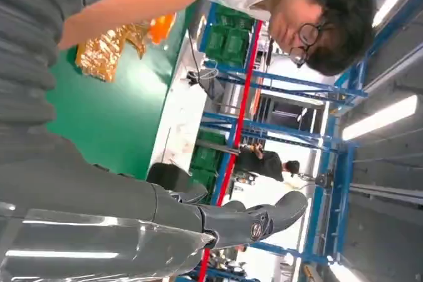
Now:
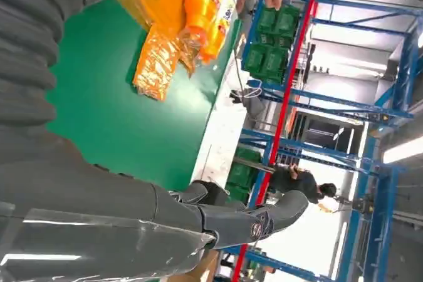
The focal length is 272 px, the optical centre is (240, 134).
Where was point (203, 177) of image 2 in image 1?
[164, 160]
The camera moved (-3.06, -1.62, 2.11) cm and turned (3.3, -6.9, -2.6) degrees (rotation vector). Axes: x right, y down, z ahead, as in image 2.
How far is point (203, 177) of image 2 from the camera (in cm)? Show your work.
Same point in image 1: (164, 160)
Lens distortion: small
Without the rotation = (164, 160) rotated by (-3.3, 6.9, 2.6) degrees = (197, 172)
Parallax in x = 197 - 203 = -6 px, too small to triangulate
Depth: about 105.5 cm
